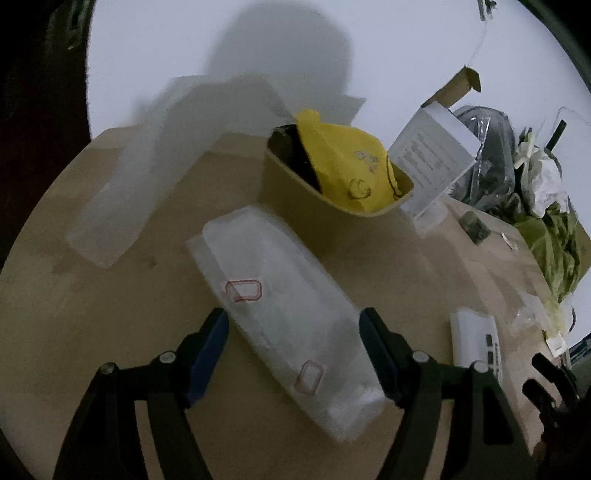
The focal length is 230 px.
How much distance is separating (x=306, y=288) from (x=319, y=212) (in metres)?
0.05

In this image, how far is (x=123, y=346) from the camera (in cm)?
9.9

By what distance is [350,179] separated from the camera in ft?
0.49

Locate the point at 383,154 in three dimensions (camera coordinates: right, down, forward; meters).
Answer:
(0.099, -0.105, 0.216)

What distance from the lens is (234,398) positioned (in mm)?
104

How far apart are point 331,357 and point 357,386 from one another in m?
0.02

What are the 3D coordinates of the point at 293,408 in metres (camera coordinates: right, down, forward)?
(0.001, 0.091, 0.109)

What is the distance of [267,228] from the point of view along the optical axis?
149 millimetres

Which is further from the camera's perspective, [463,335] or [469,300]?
[469,300]

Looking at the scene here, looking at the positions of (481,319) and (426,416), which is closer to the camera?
(426,416)

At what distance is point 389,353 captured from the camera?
78 mm

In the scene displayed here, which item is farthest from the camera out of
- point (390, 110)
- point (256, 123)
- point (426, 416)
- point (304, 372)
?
point (390, 110)

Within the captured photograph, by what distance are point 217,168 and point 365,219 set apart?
0.16 metres

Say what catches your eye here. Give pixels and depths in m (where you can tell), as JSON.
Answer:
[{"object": "long clear plastic wrapper", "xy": [284, 314]}, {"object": "table", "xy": [111, 314], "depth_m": 0.106}, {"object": "yellow bag", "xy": [347, 163], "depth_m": 0.154}, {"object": "tan bin", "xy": [311, 192], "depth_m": 0.144}]

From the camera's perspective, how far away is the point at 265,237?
0.14 m

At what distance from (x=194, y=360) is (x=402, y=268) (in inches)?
7.91

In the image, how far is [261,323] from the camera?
0.386 ft

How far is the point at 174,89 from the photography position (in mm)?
276
